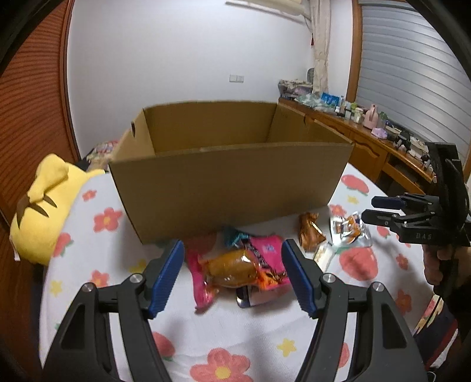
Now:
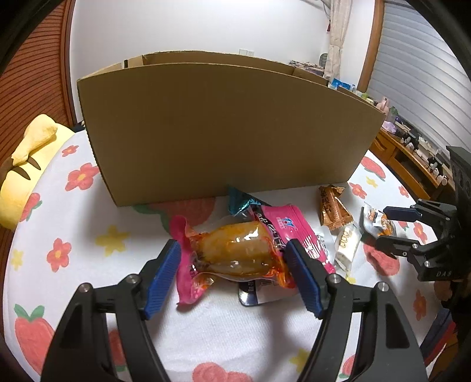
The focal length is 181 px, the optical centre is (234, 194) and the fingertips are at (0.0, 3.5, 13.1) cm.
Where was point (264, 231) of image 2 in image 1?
[250, 257]
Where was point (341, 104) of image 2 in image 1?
[311, 153]
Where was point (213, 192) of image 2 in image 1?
[214, 227]
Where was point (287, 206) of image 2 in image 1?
[270, 235]
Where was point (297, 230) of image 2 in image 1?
[277, 253]
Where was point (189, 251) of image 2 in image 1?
[201, 272]
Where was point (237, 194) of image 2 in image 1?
[231, 230]
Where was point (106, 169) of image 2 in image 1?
[134, 217]
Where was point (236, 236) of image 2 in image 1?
[230, 259]
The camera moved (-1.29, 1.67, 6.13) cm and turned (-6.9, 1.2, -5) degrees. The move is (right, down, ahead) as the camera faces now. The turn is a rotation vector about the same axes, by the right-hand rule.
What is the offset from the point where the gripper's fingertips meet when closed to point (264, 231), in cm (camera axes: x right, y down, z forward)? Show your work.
Same point in image 1: (250, 257)
Lens distortion: small
Corrected for the turn = (250, 257) rotated by (6.9, -1.2, 5) degrees = (241, 234)
Shift in x = 241 - 264 = -23 px
Pixels from centre = 241 - 234 = 7 px
Depth = (focal length * move right - pixels from centre * move ahead) / shift = (181 * (-1.29) - 7 * 6.13) / (-23) = (-233.49 - 42.91) / (-23) = -276.4 / (-23) = 12.0 cm
Right of the camera = (x - centre x) * depth / focal length = (264 - 234) * 12.0 / 181 = 2.0 cm
Down from the camera = (y - centre y) * depth / focal length = (231 - 194) * 12.0 / 181 = 2.5 cm
Offset = (right, down, depth) - fingertips = (2.0, 2.5, 12.0) - (0.0, 3.5, 13.1) = (2.0, -1.0, -1.1) cm
Between the fingers? maybe
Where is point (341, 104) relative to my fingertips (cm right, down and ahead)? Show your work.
Same point in image 1: (311, 153)
Lens distortion: too large to triangulate
Estimated depth: about 12.2 cm
Right of the camera: about 9.3 cm
Down from the camera: about -7.8 cm
Offset = (right, down, depth) - fingertips = (9.3, -7.8, 12.2) - (0.0, 3.5, 13.1) = (9.3, -11.3, -0.9) cm
Between the fingers? no
